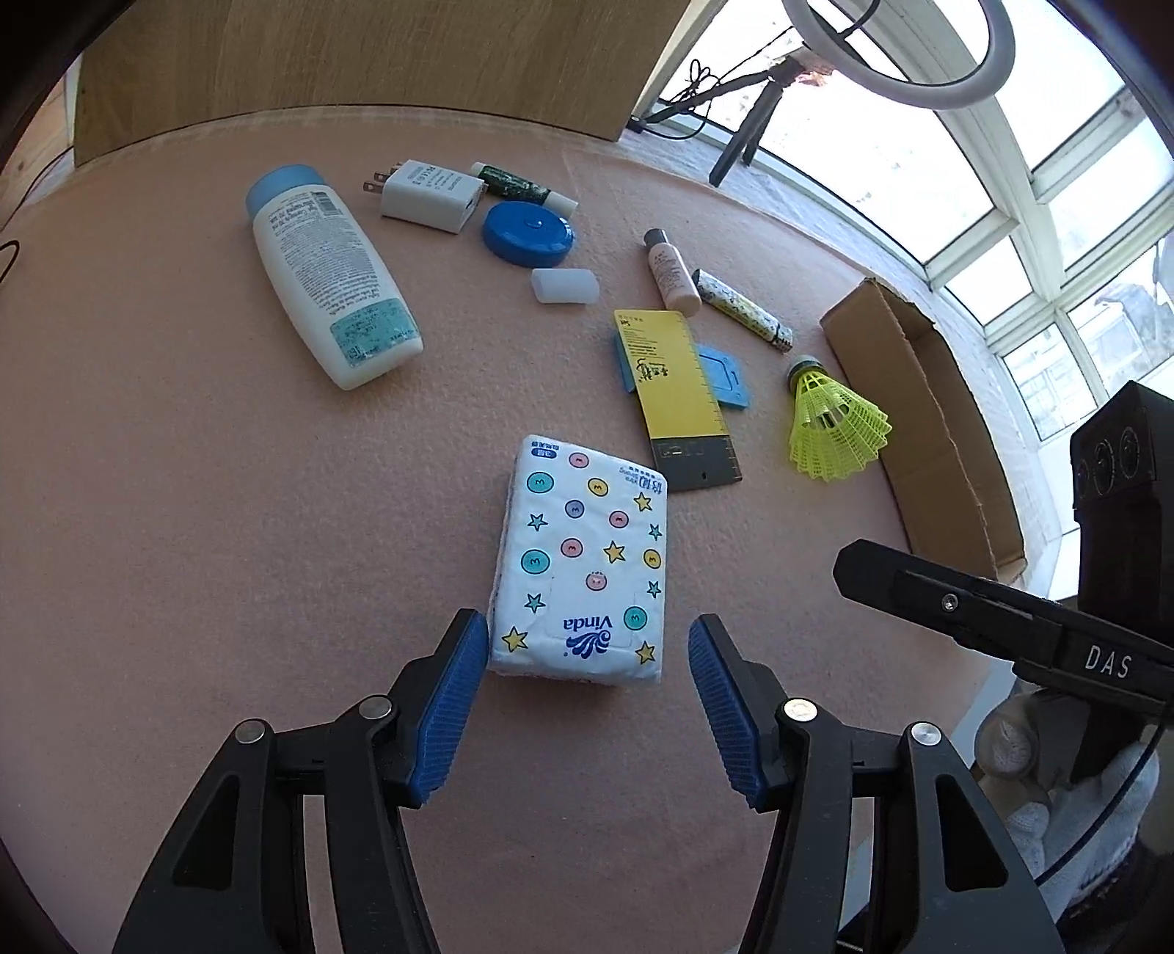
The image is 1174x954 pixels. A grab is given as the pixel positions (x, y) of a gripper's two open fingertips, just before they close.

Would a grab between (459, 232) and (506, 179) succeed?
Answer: No

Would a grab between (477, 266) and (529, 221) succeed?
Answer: No

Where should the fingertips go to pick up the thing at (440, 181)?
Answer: [[377, 189], [491, 219]]

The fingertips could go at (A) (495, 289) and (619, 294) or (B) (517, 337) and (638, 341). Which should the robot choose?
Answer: A

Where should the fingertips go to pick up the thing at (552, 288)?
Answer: [[508, 288], [610, 294]]

